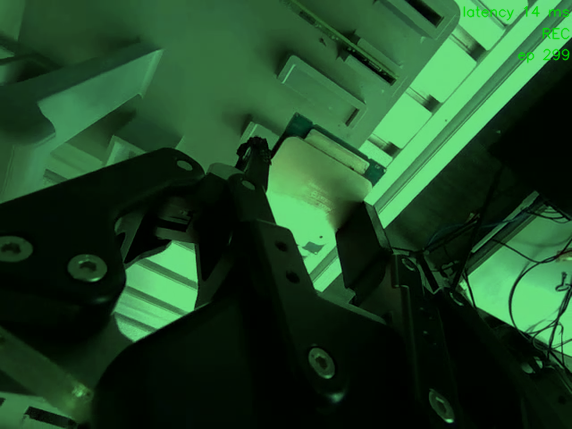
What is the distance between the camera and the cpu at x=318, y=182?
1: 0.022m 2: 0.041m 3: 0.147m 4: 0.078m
3
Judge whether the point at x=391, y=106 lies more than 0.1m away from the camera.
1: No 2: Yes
2
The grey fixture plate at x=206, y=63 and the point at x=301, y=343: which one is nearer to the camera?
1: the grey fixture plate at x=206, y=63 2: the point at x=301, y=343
2
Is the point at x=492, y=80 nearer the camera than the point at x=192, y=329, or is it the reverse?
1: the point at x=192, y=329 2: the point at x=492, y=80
1
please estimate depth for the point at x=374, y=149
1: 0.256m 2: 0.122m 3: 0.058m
1
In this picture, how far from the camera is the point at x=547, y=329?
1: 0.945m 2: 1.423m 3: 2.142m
2
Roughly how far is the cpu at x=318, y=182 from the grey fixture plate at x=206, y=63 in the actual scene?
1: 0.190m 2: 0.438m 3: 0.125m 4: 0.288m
3
